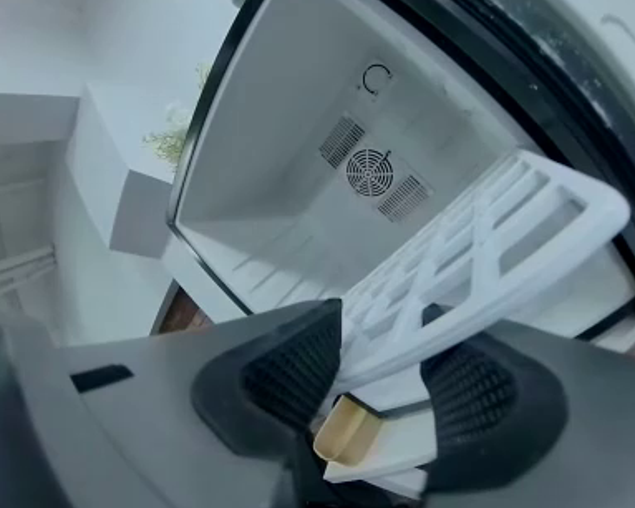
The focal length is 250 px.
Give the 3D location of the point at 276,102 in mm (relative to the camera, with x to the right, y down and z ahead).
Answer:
(-57, -176, 267)

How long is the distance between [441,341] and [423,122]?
0.32 meters

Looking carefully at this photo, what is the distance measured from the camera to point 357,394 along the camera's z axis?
1.195 ft

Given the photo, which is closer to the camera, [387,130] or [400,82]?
[400,82]

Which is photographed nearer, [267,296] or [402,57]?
[402,57]

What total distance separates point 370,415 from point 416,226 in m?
0.32

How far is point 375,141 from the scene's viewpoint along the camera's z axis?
1.140 ft

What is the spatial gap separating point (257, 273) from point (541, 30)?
1.321 feet

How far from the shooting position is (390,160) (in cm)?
35.0

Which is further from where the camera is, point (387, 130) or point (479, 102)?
point (387, 130)

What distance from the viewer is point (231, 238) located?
39.4 cm

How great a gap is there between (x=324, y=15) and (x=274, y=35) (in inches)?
2.19

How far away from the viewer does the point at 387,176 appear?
14.35 inches

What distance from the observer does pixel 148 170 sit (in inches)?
27.68

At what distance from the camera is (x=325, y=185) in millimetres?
433

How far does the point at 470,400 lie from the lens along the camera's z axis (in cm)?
8.0

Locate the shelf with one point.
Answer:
[486,228]

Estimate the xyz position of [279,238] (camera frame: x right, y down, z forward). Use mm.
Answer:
(-65, -26, 440)
